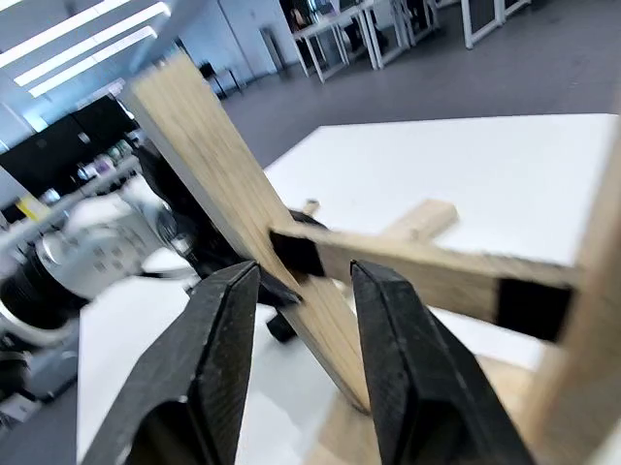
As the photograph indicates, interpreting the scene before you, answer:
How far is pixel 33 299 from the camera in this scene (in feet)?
0.788

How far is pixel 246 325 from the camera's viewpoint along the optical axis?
0.083m

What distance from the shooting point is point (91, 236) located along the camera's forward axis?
0.238 m

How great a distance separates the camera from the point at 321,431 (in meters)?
0.220

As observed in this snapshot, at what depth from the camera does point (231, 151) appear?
0.515 ft

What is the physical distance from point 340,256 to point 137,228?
19.3cm

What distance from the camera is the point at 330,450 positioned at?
0.683 feet

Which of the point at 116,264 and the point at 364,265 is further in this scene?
the point at 116,264

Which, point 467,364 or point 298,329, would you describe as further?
point 298,329

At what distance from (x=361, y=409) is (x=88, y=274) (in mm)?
241

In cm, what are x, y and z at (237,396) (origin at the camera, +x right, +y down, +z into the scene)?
(-1.7, 3.6, 7.2)

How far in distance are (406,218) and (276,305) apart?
0.218 meters

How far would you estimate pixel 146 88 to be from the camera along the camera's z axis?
13.4 cm

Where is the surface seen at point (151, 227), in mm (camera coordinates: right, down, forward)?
(-130, -19, 245)

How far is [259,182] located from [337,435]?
0.184 m

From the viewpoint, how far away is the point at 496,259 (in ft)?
0.302

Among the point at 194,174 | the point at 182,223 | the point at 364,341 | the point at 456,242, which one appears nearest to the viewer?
the point at 364,341

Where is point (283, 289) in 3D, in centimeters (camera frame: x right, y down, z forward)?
(-1.4, 2.3, 16.8)

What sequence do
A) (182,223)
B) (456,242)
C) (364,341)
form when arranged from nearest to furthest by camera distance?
(364,341) → (182,223) → (456,242)

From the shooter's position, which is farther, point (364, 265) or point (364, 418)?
point (364, 418)

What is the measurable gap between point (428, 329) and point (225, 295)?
0.047 meters

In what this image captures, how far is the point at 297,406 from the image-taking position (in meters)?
0.246

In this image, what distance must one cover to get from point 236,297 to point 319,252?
7.7 centimetres
